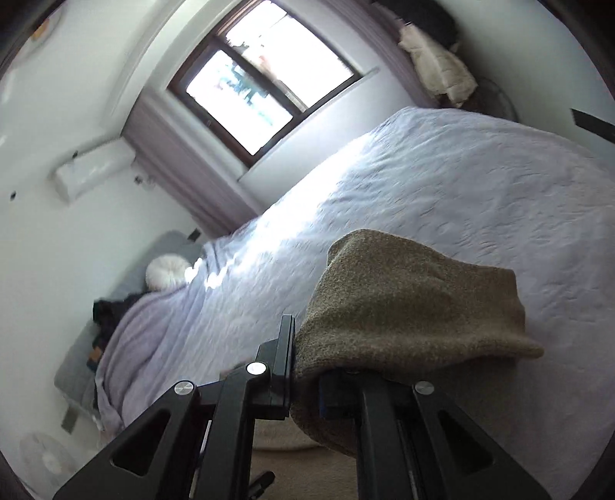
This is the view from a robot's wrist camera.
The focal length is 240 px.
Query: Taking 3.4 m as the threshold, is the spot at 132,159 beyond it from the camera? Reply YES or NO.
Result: NO
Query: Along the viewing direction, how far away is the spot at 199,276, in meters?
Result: I'd estimate 1.323 m.
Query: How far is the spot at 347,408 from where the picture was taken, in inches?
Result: Roughly 2.5 in from the viewpoint.
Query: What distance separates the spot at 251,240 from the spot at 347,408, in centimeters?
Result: That's roughly 128.9 cm.
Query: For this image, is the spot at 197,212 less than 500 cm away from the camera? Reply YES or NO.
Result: YES
